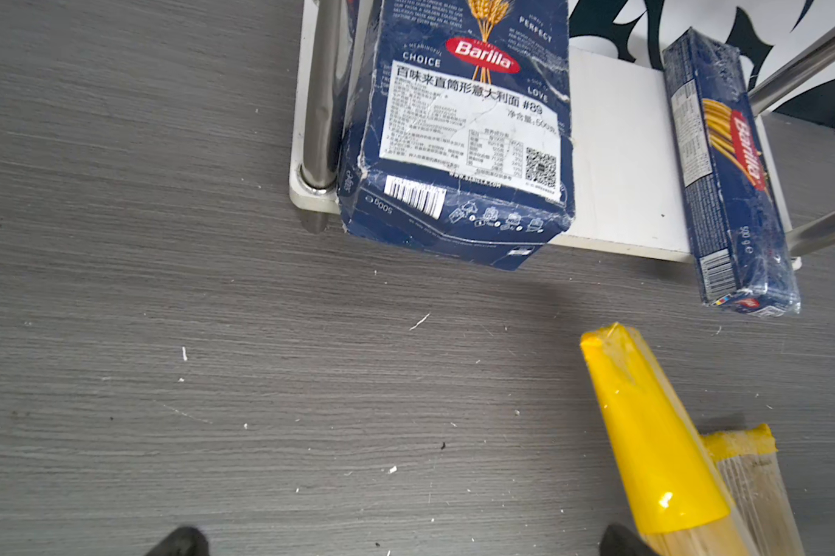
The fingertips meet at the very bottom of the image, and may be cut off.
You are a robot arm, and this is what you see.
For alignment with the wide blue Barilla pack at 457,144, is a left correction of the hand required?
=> No
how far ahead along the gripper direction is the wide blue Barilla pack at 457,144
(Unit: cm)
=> 20.2 centimeters
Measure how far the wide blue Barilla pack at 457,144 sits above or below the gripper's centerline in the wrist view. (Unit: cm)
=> Up 6.6 centimeters
